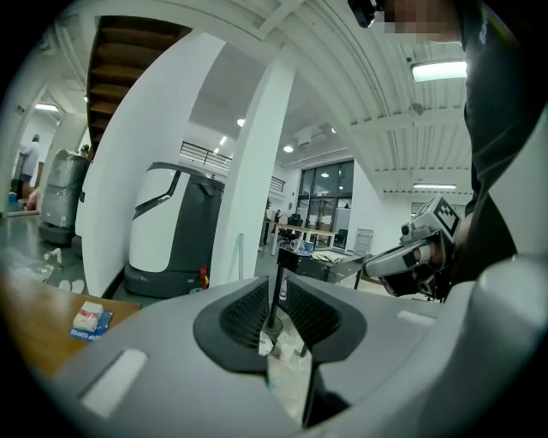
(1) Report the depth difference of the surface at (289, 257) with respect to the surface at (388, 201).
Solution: -309 centimetres
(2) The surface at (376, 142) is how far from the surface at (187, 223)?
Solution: 317 centimetres
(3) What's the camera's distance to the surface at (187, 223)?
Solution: 84 centimetres
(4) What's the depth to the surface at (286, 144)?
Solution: 629 centimetres
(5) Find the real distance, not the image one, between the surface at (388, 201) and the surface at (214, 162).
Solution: 788 centimetres
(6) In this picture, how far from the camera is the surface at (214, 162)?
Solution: 577 centimetres
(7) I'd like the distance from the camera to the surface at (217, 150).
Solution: 573 centimetres
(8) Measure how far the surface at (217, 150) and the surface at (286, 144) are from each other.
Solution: 353 centimetres
